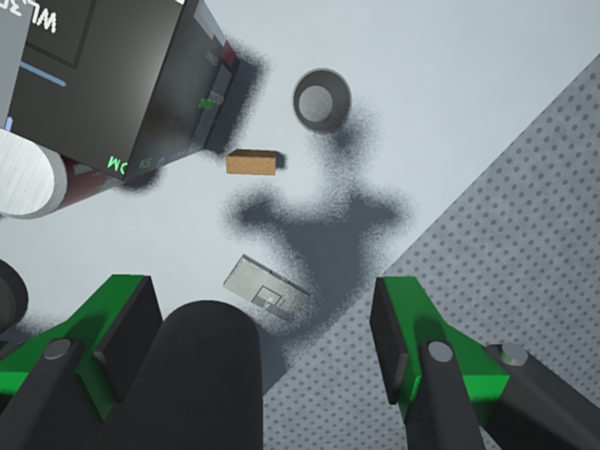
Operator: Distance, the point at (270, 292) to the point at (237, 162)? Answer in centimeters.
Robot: 15.2
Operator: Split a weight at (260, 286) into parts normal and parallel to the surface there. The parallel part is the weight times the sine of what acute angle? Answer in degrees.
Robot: 0
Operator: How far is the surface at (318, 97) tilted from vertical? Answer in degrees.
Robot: 90
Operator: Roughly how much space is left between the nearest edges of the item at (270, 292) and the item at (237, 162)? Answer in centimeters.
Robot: 9.2
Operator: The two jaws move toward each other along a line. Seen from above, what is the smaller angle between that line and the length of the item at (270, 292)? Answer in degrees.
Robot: 34
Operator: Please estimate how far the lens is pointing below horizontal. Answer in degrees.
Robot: 72
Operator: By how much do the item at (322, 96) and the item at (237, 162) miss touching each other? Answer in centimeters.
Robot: 3.1
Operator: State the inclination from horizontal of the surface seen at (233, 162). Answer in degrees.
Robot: 1
